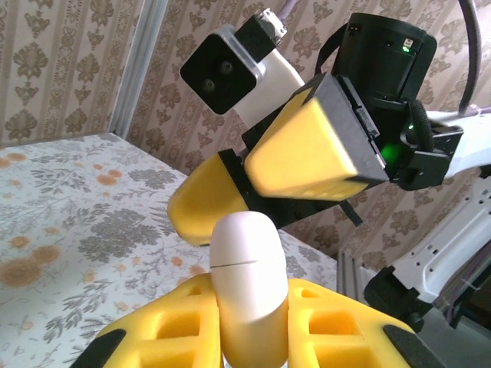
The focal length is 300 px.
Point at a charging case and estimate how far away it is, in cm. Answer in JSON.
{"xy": [247, 268], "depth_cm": 7.4}
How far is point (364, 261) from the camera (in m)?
0.796
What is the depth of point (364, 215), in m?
0.766
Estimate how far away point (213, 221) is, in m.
0.161
